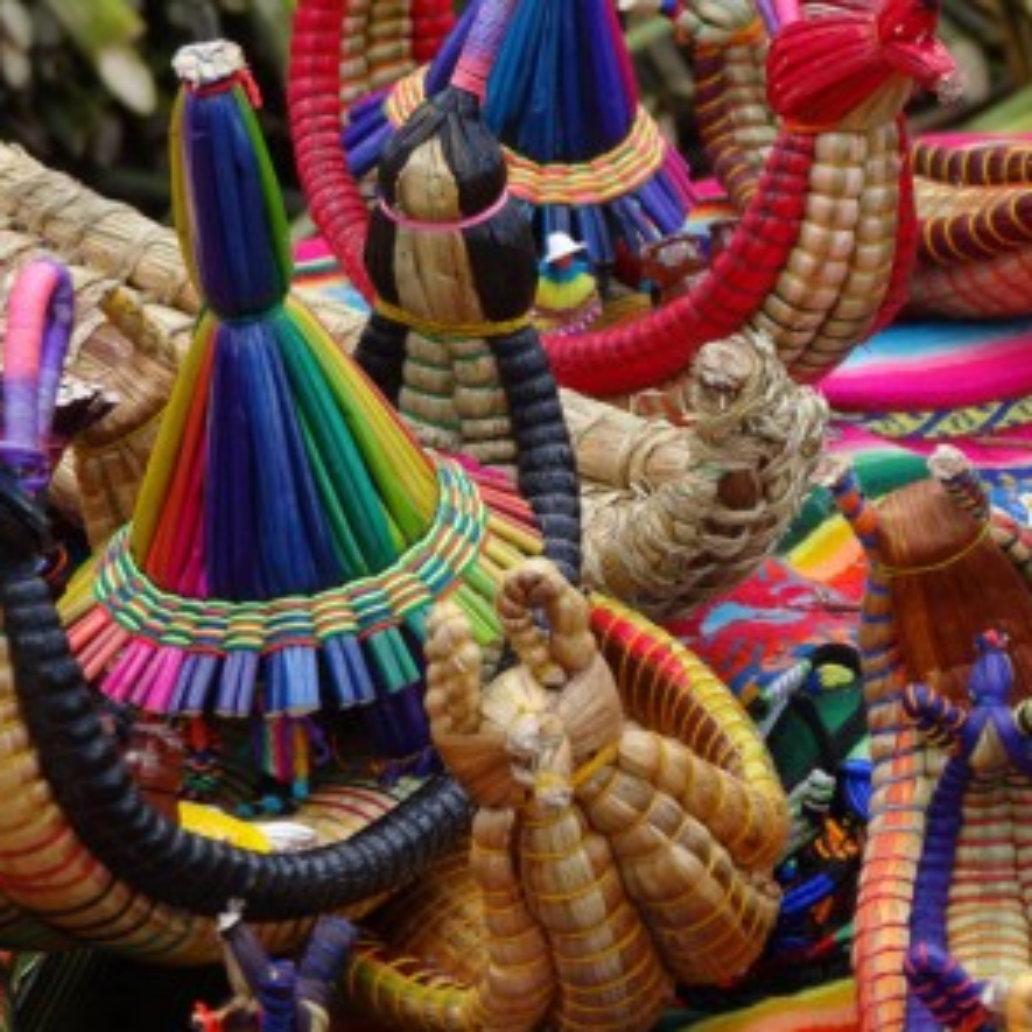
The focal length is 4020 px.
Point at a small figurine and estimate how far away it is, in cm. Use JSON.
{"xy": [564, 288], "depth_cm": 102.1}
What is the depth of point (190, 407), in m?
0.793
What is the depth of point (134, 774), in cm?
75.7
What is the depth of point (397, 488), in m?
0.805
